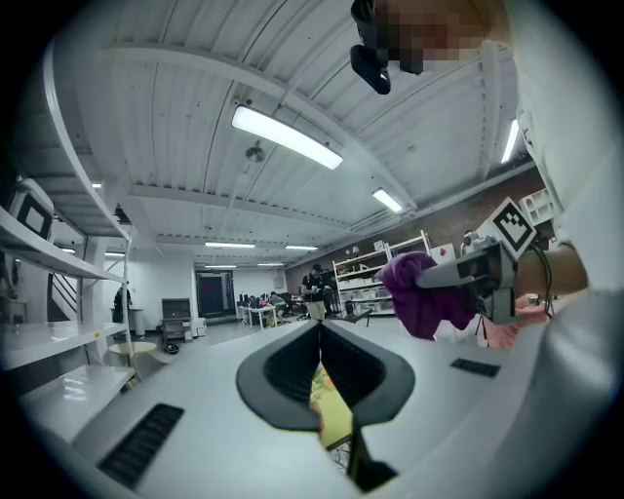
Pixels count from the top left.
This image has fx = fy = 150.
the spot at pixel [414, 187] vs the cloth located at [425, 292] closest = The cloth located at [425, 292]
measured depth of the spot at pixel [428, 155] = 1.90 m
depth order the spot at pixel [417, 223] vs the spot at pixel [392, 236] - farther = The spot at pixel [392, 236]
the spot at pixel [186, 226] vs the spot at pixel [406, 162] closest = The spot at pixel [406, 162]
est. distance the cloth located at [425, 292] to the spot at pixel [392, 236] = 4.67 m
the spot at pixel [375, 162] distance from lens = 1.79 m
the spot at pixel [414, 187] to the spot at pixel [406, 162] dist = 1.03 m
